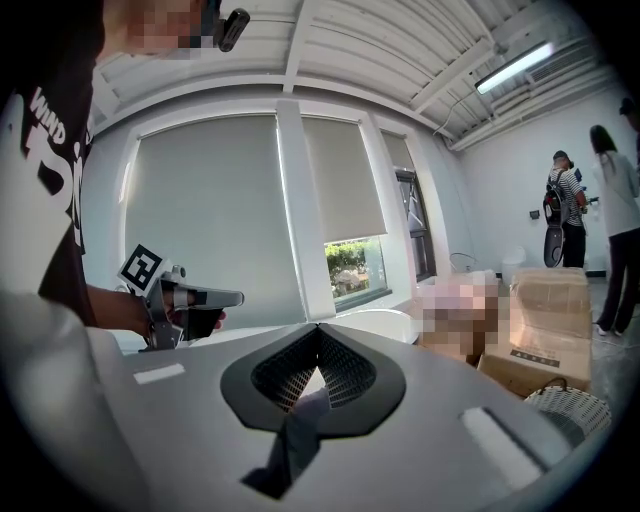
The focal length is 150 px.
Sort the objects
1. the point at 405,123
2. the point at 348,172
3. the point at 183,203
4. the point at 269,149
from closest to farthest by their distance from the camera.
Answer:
the point at 183,203, the point at 269,149, the point at 348,172, the point at 405,123

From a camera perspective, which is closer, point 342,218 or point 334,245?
point 342,218

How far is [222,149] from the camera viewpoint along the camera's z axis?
3.473ft

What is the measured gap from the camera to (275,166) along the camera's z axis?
1210mm

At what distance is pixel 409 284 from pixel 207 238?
181.6 centimetres

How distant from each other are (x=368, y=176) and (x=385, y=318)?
1.388m

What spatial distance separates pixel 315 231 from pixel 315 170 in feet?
2.081

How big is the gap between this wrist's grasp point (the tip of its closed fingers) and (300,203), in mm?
1072

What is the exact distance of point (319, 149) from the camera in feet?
4.377

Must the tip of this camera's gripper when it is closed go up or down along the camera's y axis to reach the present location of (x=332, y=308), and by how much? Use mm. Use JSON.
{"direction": "down", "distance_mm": 381}

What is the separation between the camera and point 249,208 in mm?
1122

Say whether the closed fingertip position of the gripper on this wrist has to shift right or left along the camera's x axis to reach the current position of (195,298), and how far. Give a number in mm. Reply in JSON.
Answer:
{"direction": "left", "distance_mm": 171}

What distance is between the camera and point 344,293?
152.3 cm

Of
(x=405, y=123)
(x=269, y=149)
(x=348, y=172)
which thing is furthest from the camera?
(x=405, y=123)

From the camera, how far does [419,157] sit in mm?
1696

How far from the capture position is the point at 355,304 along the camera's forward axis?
4.719ft

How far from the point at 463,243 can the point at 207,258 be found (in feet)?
9.931

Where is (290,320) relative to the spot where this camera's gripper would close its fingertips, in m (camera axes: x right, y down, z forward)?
(-0.249, 0.514, 1.051)

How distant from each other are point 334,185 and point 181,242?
1397 mm

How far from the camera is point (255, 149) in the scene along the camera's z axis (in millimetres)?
1156

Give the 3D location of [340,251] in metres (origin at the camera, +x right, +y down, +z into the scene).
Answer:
(0.190, 0.004, 1.541)

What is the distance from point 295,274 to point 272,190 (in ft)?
2.389

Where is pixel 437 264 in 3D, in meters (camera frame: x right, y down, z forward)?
(1.571, 0.183, 1.767)

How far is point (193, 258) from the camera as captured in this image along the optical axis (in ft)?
3.133

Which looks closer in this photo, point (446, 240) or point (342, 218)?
point (342, 218)

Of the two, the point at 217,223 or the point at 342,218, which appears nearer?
the point at 217,223

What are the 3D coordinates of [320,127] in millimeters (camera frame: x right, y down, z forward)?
(-16, -1326, 1360)
